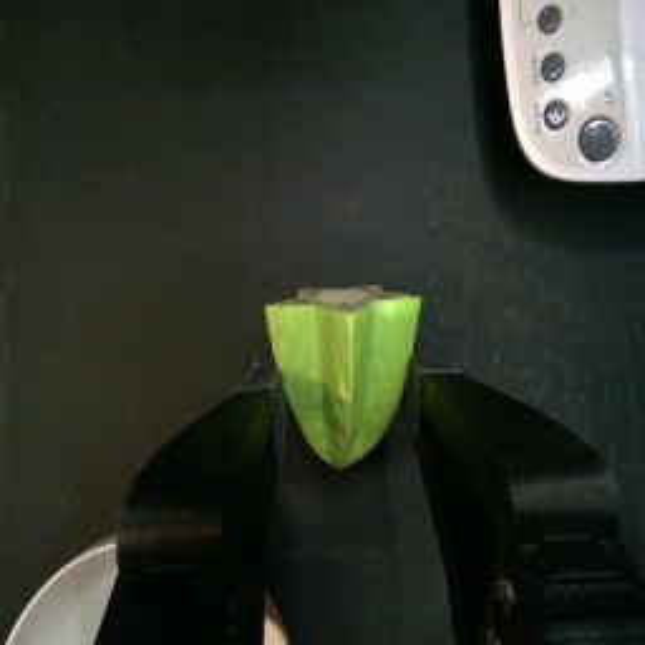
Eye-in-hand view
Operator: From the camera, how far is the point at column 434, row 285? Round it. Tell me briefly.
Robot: 18 centimeters from the camera.
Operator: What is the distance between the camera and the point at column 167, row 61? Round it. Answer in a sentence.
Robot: The depth is 20 centimeters.
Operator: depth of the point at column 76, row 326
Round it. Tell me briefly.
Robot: 19 centimeters from the camera.
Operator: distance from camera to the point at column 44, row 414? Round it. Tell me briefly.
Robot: Roughly 19 centimeters from the viewpoint.
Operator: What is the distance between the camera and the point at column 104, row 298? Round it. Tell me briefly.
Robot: Approximately 19 centimeters.
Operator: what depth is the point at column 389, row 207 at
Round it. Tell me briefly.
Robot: Roughly 19 centimeters.
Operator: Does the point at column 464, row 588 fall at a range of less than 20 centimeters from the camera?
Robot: yes
